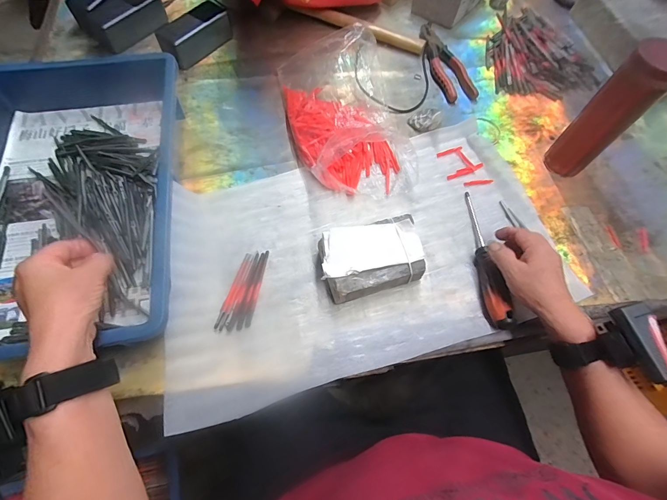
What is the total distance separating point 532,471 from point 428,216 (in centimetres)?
31.9

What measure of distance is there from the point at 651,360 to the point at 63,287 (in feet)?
1.669

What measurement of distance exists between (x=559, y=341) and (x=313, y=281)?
0.280m

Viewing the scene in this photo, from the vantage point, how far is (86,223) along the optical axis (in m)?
0.450

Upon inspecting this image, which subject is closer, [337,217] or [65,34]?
[337,217]

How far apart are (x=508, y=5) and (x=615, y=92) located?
18.54 inches

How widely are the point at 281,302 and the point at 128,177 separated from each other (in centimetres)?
28.9

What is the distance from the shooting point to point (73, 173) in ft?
1.615

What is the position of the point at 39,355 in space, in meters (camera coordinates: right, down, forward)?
(-0.219, 0.079, 0.253)

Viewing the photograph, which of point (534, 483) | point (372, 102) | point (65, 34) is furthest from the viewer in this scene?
point (65, 34)

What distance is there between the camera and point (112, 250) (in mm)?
438

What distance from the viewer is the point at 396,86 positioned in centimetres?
62.2

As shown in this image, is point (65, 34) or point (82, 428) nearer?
point (82, 428)

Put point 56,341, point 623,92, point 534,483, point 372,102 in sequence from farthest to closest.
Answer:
point 372,102 > point 623,92 > point 56,341 > point 534,483

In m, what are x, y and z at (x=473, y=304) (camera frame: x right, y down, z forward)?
(0.178, 0.070, 0.432)

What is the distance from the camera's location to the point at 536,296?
0.362 metres

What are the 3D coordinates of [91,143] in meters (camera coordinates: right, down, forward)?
(-0.356, -0.157, 0.500)

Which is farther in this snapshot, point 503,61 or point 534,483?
point 503,61

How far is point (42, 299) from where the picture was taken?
270 mm

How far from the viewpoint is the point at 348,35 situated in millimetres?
533

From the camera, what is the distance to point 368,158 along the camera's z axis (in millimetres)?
529

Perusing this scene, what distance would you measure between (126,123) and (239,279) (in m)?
0.342

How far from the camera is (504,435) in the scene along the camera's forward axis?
1.476ft
